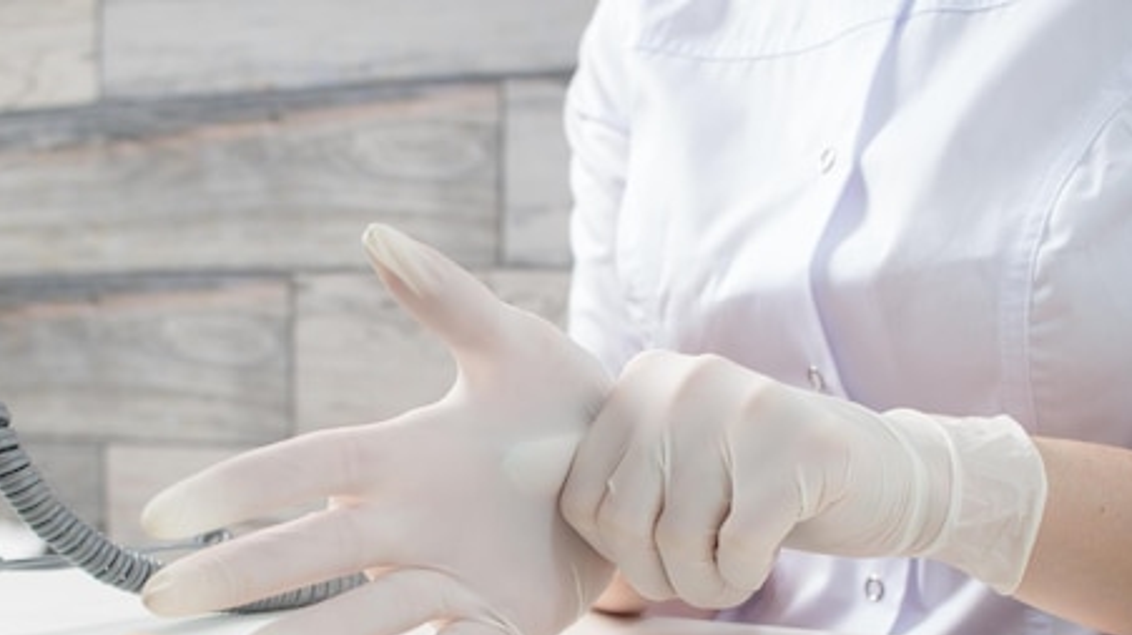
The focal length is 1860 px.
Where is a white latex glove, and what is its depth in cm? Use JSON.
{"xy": [791, 483], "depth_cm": 68.0}
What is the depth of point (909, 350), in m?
0.880
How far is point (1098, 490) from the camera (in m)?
0.738
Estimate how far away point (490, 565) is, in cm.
70.4
